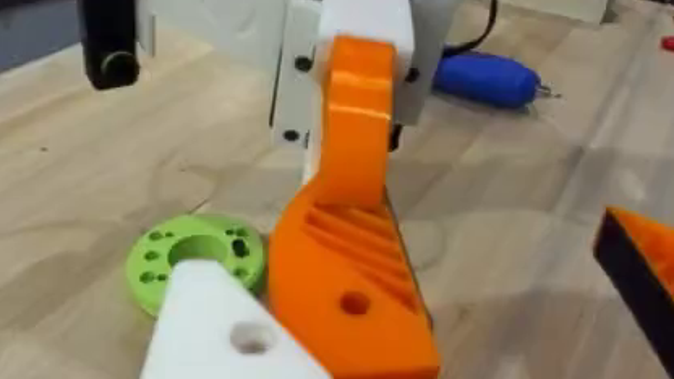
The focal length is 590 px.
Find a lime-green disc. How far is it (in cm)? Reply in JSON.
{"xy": [206, 237], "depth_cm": 40.0}
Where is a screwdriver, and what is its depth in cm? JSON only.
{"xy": [486, 78], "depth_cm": 57.3}
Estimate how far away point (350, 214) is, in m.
0.18
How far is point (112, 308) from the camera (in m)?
0.37
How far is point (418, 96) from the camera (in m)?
0.27
